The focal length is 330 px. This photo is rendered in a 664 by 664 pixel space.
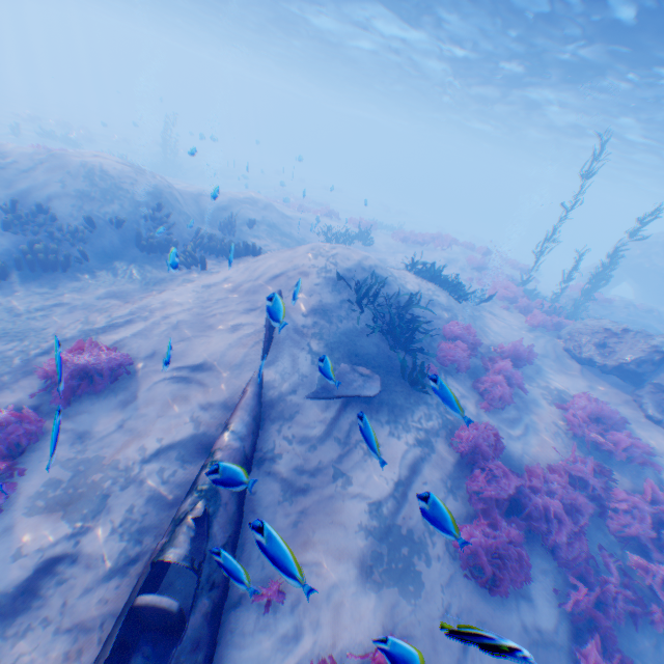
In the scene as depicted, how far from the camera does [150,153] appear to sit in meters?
36.2

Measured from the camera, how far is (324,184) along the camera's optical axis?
5497 centimetres

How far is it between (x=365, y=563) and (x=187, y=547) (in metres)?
2.90

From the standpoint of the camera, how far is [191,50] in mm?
59188

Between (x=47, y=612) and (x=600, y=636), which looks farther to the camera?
(x=600, y=636)

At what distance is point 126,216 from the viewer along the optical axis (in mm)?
11555

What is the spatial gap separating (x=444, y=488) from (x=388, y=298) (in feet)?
17.0

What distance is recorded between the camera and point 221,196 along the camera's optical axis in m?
16.0

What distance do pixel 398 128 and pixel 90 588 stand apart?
273 feet

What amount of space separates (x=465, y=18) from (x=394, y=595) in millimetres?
22055

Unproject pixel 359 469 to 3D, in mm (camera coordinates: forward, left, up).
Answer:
(6473, -536, -2680)

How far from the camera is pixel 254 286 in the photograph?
9500 mm

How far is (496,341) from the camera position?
475 inches

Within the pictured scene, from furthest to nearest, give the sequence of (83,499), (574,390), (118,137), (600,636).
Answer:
(118,137), (574,390), (600,636), (83,499)

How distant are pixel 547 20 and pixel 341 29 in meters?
14.6

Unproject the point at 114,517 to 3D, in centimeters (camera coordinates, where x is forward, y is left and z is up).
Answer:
(509, 333, -284)

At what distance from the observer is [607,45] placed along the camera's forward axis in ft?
45.2

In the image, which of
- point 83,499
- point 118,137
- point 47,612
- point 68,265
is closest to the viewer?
point 47,612

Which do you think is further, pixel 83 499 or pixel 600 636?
pixel 600 636

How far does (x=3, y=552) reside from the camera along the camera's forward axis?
179 inches

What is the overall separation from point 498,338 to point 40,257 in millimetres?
14771

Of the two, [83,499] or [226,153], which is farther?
[226,153]

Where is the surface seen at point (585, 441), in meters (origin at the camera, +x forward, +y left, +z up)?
(8.69, -6.64, -2.86)
